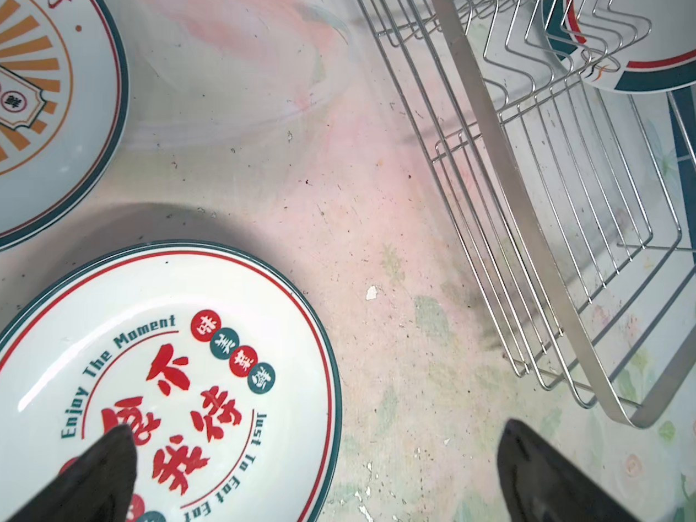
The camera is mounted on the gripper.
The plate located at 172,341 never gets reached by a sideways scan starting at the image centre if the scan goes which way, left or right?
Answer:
Right.
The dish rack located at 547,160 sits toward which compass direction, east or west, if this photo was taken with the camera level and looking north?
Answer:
East.
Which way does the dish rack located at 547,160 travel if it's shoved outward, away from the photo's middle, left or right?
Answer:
Right.
